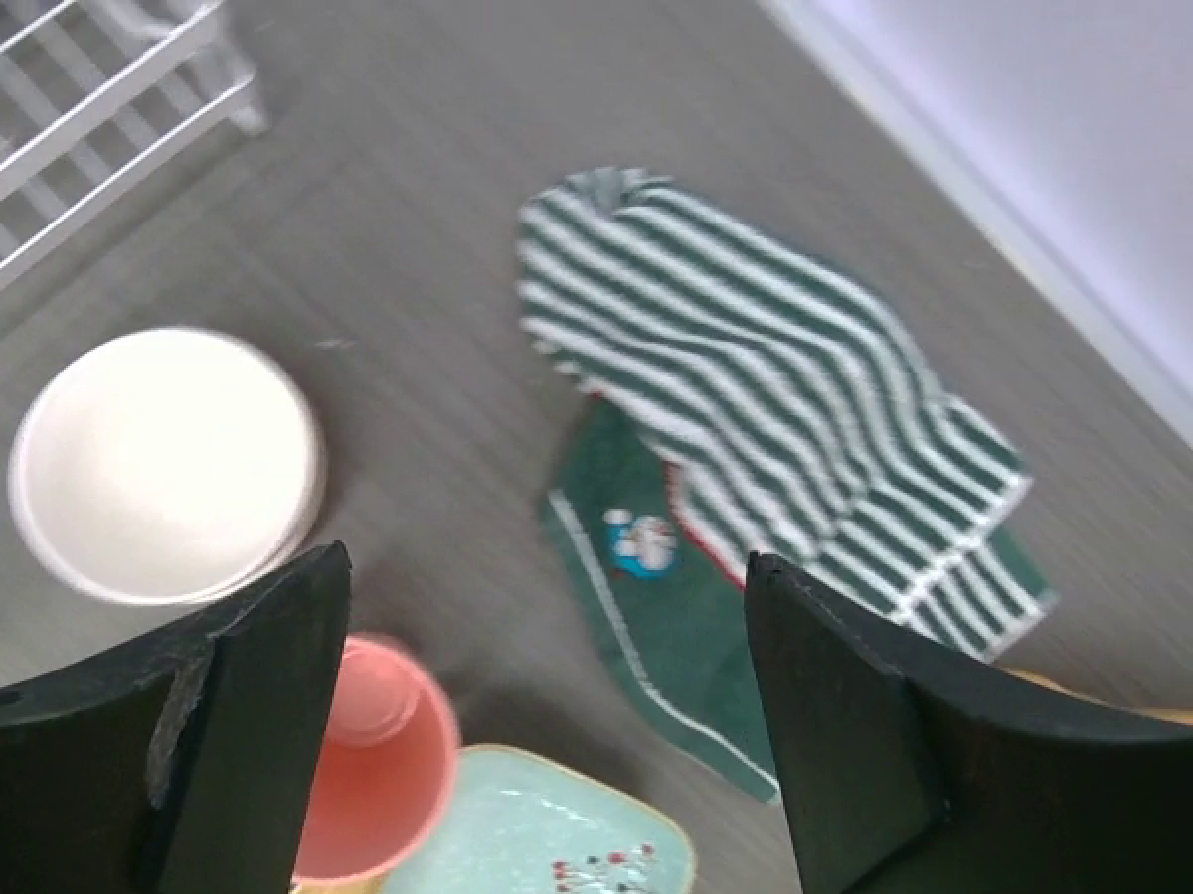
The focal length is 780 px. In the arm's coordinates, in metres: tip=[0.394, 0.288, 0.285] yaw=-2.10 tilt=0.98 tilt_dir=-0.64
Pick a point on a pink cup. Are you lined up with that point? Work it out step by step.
Pink cup: pixel (390, 744)
Going straight down, the gripper lands at: (473, 560)
Error right in the picture ≈ -0.038 m
Error up in the picture ≈ -0.076 m
Picture right, in the arm's axes = (cos(yaw), sin(yaw)) = (cos(-2.10), sin(-2.10)) = (-0.505, -0.863)
Picture up, in the arm's axes = (-sin(yaw), cos(yaw)) = (0.863, -0.505)
Move = error right * picture right + error up * picture up = -0.038 * (-0.505, -0.863) + (-0.076) * (0.863, -0.505) = (-0.046, 0.071) m
Target = tip + move = (0.394, 0.288) + (-0.046, 0.071) = (0.348, 0.359) m
Distance to move = sqrt((-0.046)^2 + 0.071^2) = 0.085 m
Lined up (within 0.02 m)? 0.085 >= 0.02, so no
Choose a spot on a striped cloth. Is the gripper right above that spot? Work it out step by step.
Striped cloth: pixel (806, 428)
Going straight down, the gripper lands at: (473, 560)
Error right in the picture ≈ 0.155 m
Error up in the picture ≈ 0.064 m
Picture right, in the arm's axes = (cos(yaw), sin(yaw)) = (cos(-2.10), sin(-2.10)) = (-0.505, -0.863)
Picture up, in the arm's axes = (-sin(yaw), cos(yaw)) = (0.863, -0.505)
Move = error right * picture right + error up * picture up = 0.155 * (-0.505, -0.863) + 0.064 * (0.863, -0.505) = (-0.023, -0.166) m
Target = tip + move = (0.394, 0.288) + (-0.023, -0.166) = (0.371, 0.122) m
Distance to move = sqrt((-0.023)^2 + (-0.166)^2) = 0.168 m
Lined up (within 0.02 m)? 0.168 >= 0.02, so no
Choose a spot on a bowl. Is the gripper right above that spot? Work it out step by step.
Bowl: pixel (166, 461)
Going straight down, the gripper lands at: (473, 560)
Error right in the picture ≈ -0.153 m
Error up in the picture ≈ 0.047 m
Picture right, in the arm's axes = (cos(yaw), sin(yaw)) = (cos(-2.10), sin(-2.10)) = (-0.505, -0.863)
Picture up, in the arm's axes = (-sin(yaw), cos(yaw)) = (0.863, -0.505)
Move = error right * picture right + error up * picture up = -0.153 * (-0.505, -0.863) + 0.047 * (0.863, -0.505) = (0.118, 0.108) m
Target = tip + move = (0.394, 0.288) + (0.118, 0.108) = (0.512, 0.396) m
Distance to move = sqrt(0.118^2 + 0.108^2) = 0.160 m
Lined up (within 0.02 m)? 0.160 >= 0.02, so no
